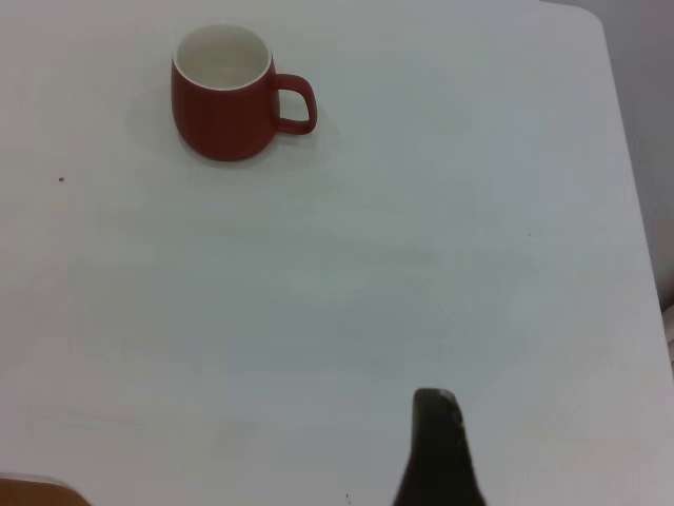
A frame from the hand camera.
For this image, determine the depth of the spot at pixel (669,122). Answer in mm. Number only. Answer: 821
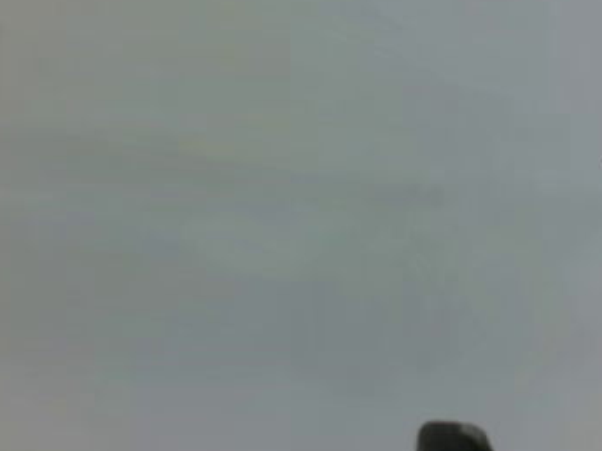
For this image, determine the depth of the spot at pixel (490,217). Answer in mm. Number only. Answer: 551
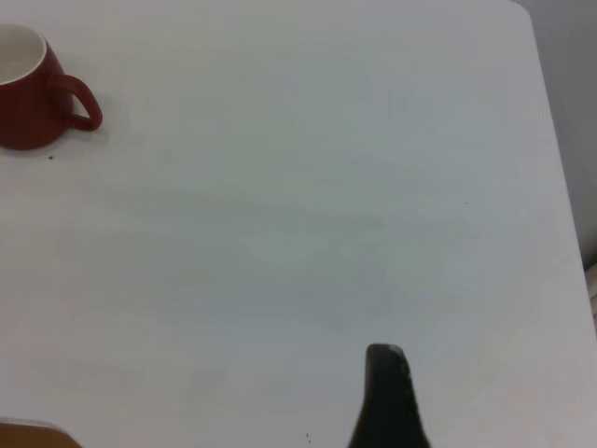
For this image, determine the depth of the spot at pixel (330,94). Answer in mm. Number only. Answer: 627
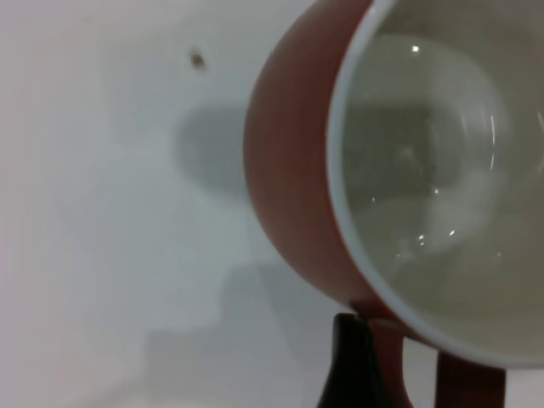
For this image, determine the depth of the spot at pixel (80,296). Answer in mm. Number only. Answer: 170
